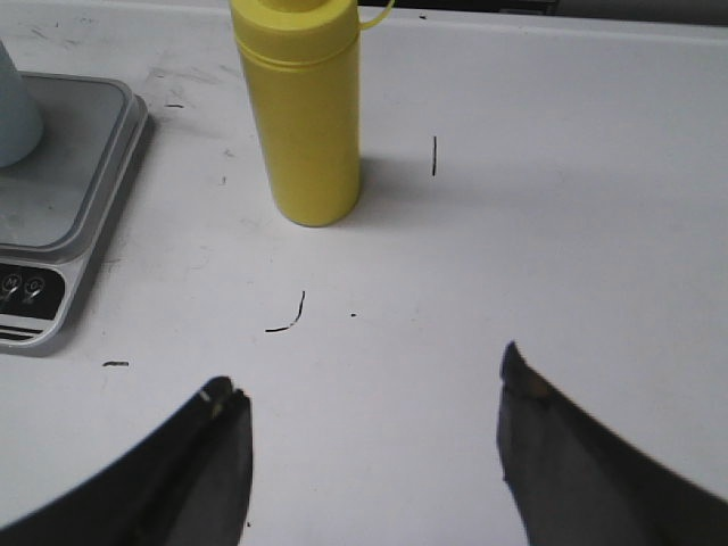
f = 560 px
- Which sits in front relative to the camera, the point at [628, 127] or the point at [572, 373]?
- the point at [572, 373]
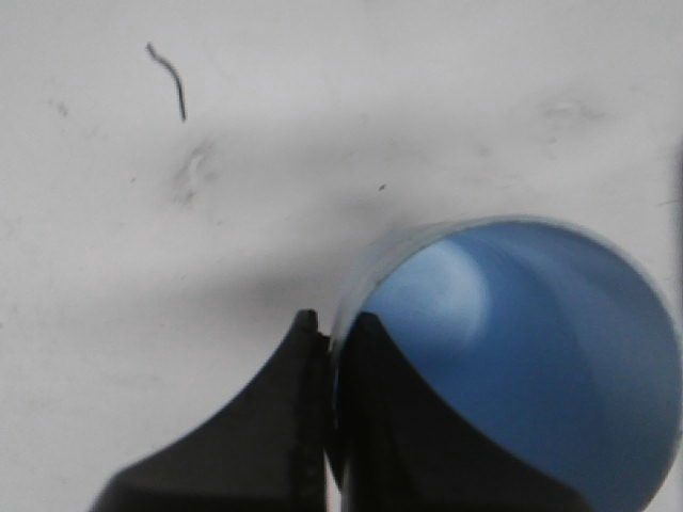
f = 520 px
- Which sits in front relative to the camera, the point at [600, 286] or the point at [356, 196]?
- the point at [600, 286]
